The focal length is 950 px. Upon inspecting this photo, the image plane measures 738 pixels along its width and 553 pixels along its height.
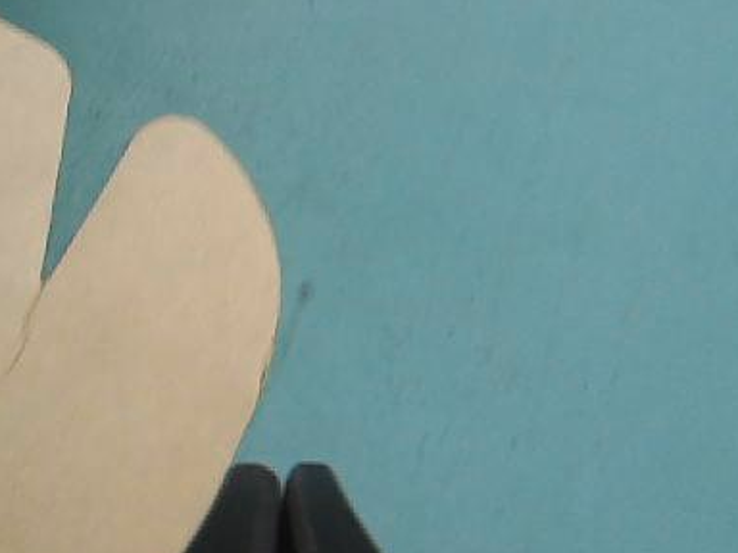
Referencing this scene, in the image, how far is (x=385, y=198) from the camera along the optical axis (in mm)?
441

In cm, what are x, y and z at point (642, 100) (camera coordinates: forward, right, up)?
(49.3, 13.5, 8.8)

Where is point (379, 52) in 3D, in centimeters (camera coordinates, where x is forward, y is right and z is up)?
(45.9, 0.5, 10.7)

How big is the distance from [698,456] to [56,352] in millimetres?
291

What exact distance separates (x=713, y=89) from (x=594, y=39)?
6.7cm

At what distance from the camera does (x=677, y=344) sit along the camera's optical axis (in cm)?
46.5

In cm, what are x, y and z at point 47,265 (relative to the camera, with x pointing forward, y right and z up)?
(38.5, -13.4, 0.4)

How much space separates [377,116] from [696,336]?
0.183 meters

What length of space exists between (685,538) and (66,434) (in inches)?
10.82

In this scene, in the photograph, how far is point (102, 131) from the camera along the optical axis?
407 millimetres

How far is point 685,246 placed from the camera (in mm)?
479

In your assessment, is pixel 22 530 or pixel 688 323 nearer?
pixel 22 530

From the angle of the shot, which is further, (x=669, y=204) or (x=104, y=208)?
(x=669, y=204)

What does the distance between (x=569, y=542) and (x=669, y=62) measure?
246mm

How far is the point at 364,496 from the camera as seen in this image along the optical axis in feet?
1.324

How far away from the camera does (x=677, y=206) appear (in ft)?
1.587

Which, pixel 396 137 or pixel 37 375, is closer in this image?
pixel 37 375

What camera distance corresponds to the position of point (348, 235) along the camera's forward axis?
43.1 centimetres

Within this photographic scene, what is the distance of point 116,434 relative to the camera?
378 mm

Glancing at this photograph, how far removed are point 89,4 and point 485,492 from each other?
0.279m

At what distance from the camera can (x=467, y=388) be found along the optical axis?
0.429 metres
